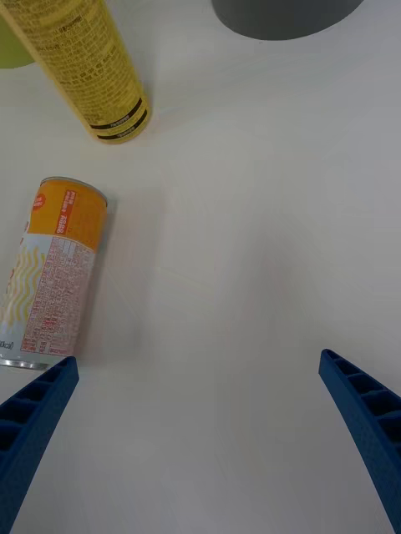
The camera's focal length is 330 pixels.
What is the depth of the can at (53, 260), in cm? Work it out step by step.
Physical span: about 13.1 cm
Edges: (27, 367), (73, 180)
Span in pixels = sqrt((73 - 27)^2 + (367 - 180)^2) = 193 px
Depth = focal length * physical span / span in pixels = 330 * 13.1 / 193 = 22.4 cm
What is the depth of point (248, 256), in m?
0.243
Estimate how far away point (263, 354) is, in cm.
21.9
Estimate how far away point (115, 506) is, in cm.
20.7
